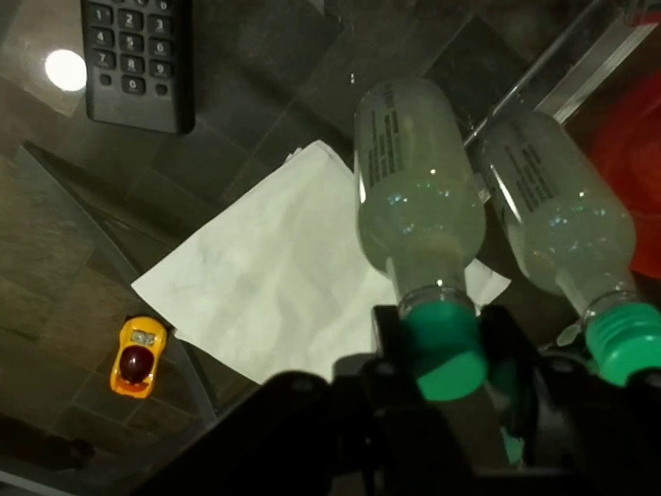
The span of the toy car at <143, 332> from edge to edge is 3 centimeters.
